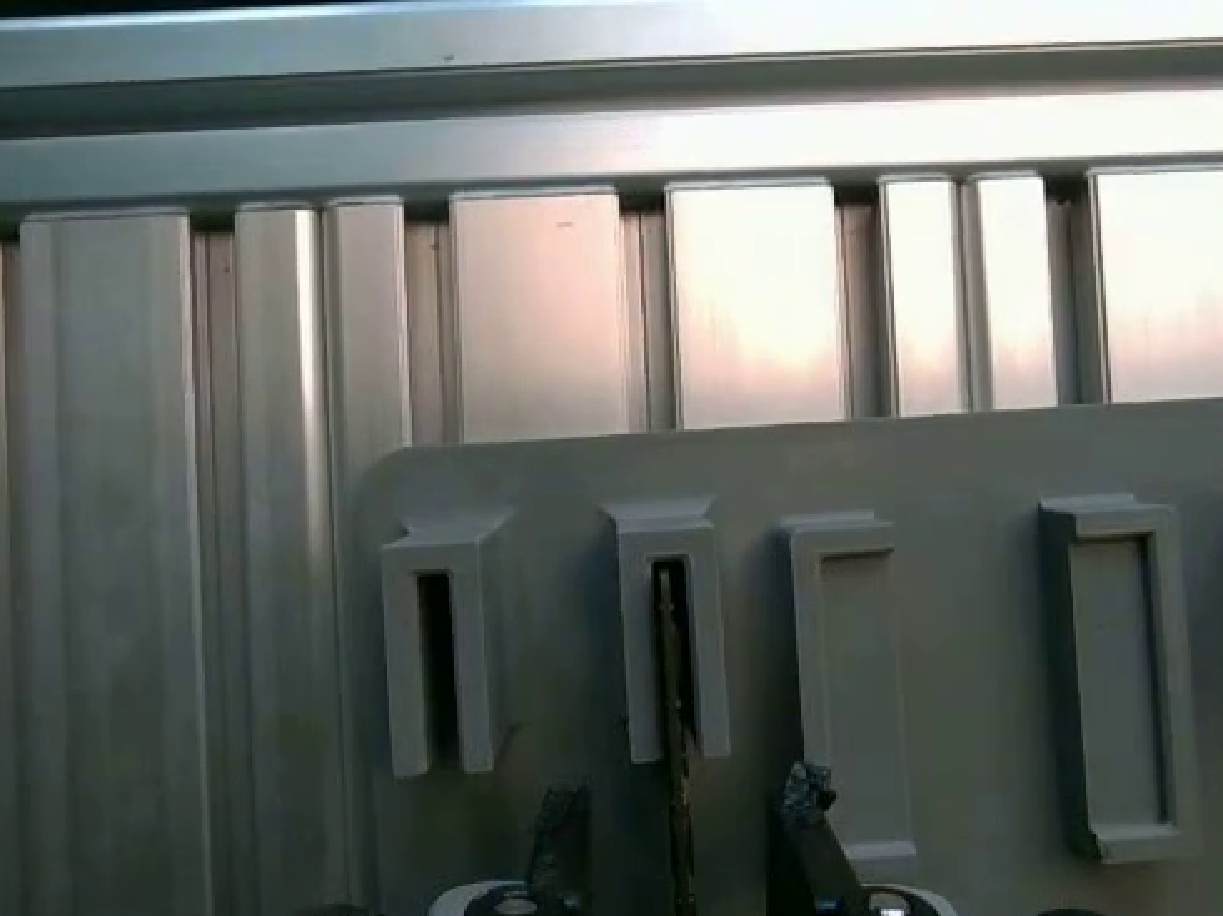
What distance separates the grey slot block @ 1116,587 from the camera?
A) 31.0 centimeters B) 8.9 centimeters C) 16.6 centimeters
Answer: C)
